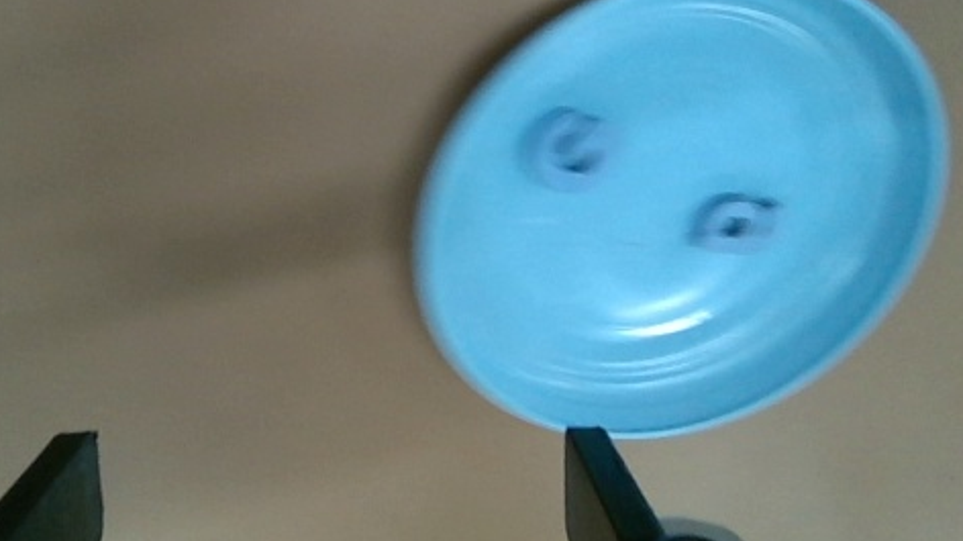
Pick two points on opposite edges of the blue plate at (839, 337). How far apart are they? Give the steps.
True span ≈ 20.0 cm
Edges: (421, 305), (939, 98)
Span in the image = √((939 - 421)² + (305 - 98)²) = 558 px
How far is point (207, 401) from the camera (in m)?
0.327
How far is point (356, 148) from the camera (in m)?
0.288
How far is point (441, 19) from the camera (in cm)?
27.2
